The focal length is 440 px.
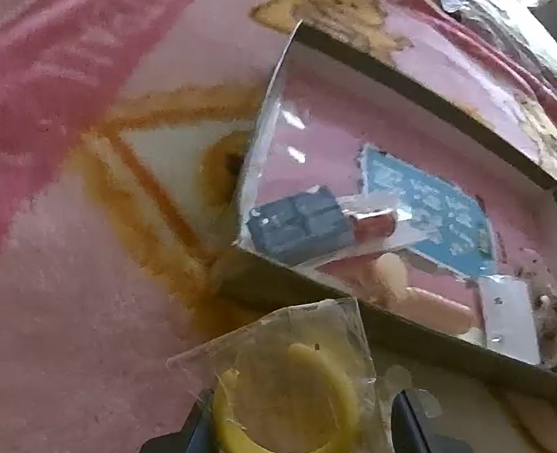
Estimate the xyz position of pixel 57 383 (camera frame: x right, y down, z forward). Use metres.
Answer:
(-0.087, 0.057, 0.146)

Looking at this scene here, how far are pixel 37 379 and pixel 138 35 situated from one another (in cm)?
24.7

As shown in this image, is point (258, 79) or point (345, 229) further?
point (258, 79)

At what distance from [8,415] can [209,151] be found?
17.6 centimetres

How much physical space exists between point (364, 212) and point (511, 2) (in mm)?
1553

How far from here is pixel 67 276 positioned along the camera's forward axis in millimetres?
175

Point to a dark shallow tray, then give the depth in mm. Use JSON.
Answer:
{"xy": [419, 343], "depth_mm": 202}

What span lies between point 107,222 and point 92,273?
0.029m

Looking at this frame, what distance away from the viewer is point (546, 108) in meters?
0.635

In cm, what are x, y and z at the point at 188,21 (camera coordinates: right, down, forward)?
(-7.3, -16.8, 32.3)

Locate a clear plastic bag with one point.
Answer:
[284,369]

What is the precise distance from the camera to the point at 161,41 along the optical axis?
296 mm

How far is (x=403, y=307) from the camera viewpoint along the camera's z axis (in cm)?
22.2

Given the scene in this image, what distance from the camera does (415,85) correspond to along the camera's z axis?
1.119ft

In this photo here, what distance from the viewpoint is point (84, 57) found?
0.849 feet

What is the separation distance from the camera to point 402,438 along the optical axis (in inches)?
3.59

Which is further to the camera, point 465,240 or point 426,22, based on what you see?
point 426,22

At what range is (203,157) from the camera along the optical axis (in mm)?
247

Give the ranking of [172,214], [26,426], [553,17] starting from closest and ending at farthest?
[26,426]
[172,214]
[553,17]
